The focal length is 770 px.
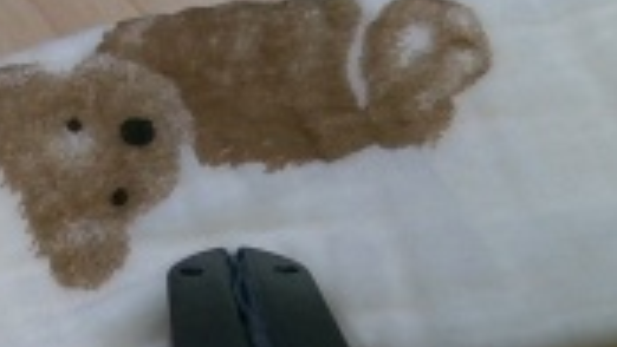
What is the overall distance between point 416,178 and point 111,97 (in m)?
0.043

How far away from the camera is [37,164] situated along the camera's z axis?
10.1 centimetres

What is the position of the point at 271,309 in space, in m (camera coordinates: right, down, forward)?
(-0.004, 0.015, 0.083)

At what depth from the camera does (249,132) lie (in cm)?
10.6

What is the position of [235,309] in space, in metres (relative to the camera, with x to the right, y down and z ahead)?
(-0.008, 0.015, 0.084)

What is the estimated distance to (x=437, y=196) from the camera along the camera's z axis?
0.331 feet

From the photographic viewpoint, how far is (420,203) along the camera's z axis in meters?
0.100

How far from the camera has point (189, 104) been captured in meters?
0.108

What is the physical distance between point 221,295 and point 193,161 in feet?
0.078

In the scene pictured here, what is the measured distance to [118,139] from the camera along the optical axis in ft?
0.341

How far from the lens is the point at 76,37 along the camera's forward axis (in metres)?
0.119

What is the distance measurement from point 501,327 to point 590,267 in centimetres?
1.3

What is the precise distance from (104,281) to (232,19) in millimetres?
46

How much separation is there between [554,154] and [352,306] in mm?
33

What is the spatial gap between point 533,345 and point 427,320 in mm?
12

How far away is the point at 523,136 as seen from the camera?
10.6cm

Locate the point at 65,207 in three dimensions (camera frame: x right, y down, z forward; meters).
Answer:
(-0.032, 0.004, 0.097)

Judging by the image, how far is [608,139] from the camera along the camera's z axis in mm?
105
